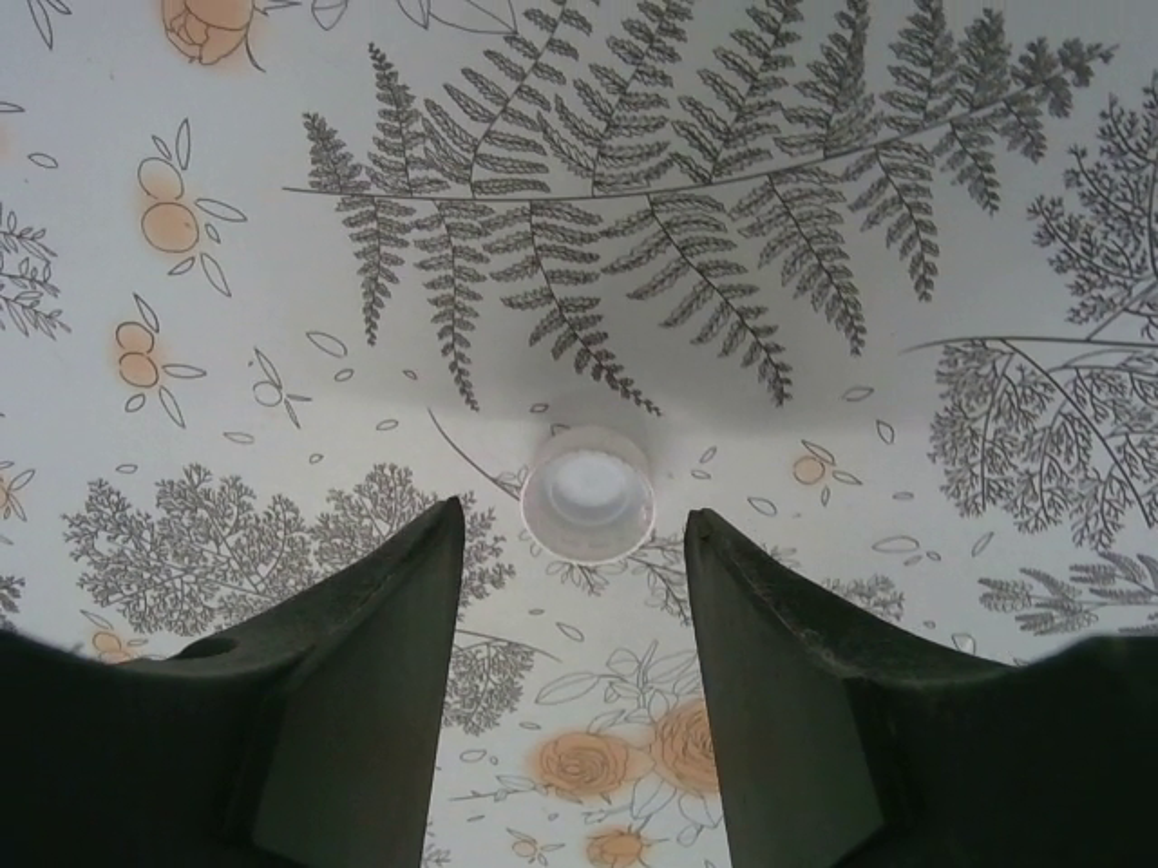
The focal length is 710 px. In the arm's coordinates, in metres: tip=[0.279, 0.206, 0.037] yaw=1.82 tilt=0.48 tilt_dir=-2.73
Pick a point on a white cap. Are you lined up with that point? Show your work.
White cap: pixel (587, 492)
Where the gripper would land: (584, 468)
Offset right in the picture ≈ 0.000 m
Offset up in the picture ≈ -0.006 m
Picture right, in the arm's axes = (cos(yaw), sin(yaw)) = (cos(1.82), sin(1.82)) = (-0.247, 0.969)
Picture up, in the arm's axes = (-sin(yaw), cos(yaw)) = (-0.969, -0.247)
Move = offset right × picture right + offset up × picture up = 0.000 × (-0.247, 0.969) + (-0.006) × (-0.969, -0.247) = (0.006, 0.001) m
Goal = tip + move = (0.279, 0.206) + (0.006, 0.001) = (0.285, 0.207) m
Distance to move = √(0.006² + 0.001²) = 0.006 m
Lined up (within 0.02 m)? 0.006 < 0.02, so yes
